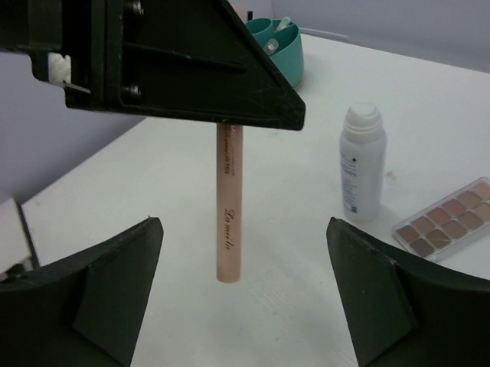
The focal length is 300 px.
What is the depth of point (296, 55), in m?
0.514
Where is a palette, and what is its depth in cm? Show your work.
Pixel: (456, 221)
Edge pixels: (438, 202), (463, 247)
Span in pixels = sqrt((463 - 438)^2 + (247 - 202)^2) = 51 px
True span ≈ 5.5 cm
Depth = focal length * true span / span in pixels = 300 * 5.5 / 51 = 32.4 cm
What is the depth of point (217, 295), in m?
0.352
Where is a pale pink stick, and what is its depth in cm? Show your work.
Pixel: (230, 134)
Edge pixels: (230, 125), (230, 282)
Span in pixels = 282 - 125 = 157 px
True span ≈ 7.5 cm
Depth = focal length * true span / span in pixels = 300 * 7.5 / 157 = 14.3 cm
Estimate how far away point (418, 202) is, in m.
0.357
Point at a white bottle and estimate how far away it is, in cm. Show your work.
Pixel: (363, 138)
Edge pixels: (341, 163), (383, 163)
Span in pixels = 383 - 341 = 42 px
True span ≈ 4.0 cm
Depth = focal length * true span / span in pixels = 300 * 4.0 / 42 = 28.6 cm
